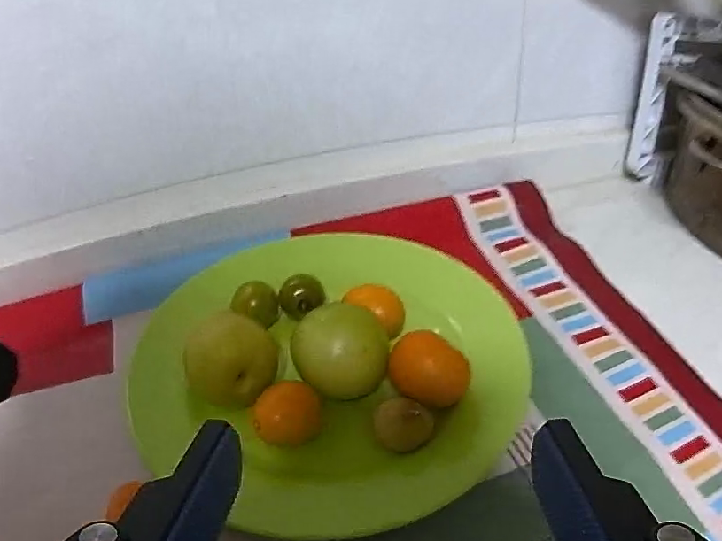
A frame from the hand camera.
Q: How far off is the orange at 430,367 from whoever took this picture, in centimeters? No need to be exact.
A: around 26 cm
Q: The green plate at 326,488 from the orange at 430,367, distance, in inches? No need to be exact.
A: around 3 in
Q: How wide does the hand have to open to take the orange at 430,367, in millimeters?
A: around 41 mm
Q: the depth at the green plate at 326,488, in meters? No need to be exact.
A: around 0.23 m
